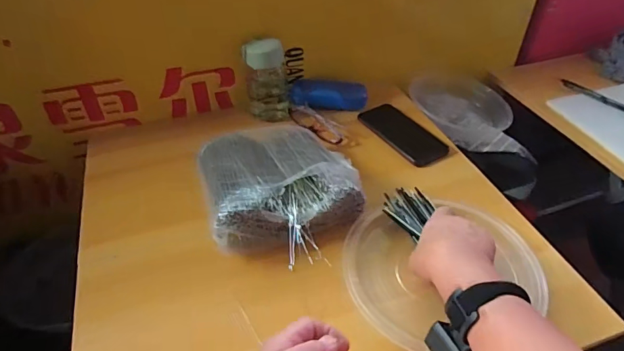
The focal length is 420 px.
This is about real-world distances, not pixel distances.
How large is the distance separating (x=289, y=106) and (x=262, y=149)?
19.4cm

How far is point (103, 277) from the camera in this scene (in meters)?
0.512

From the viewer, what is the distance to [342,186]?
540 mm

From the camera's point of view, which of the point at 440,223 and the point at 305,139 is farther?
the point at 305,139

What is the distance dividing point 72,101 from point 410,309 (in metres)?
0.616

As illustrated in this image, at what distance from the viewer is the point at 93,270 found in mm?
520

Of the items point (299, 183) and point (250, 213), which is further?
point (299, 183)

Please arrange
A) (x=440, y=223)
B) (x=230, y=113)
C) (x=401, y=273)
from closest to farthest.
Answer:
(x=440, y=223) → (x=401, y=273) → (x=230, y=113)

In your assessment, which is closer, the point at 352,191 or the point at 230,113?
the point at 352,191

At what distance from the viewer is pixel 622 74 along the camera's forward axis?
0.922 metres

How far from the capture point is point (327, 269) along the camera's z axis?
0.511m

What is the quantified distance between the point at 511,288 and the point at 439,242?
0.304 ft

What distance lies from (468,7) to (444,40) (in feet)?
0.285

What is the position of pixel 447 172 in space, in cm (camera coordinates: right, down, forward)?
(21.7, -0.5, 67.7)

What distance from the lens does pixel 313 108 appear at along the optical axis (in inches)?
29.84

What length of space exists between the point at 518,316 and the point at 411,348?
14.8 centimetres

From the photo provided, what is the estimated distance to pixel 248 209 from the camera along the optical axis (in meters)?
0.511

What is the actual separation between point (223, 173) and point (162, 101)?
27.8 cm

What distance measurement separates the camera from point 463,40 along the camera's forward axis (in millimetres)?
987

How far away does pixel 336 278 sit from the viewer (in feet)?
1.649

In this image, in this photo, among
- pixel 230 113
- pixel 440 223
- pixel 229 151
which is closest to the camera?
pixel 440 223

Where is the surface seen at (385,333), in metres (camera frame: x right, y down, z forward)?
(0.080, 0.172, 0.459)

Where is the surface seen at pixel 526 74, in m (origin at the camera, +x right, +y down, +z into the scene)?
(0.475, -0.224, 0.934)
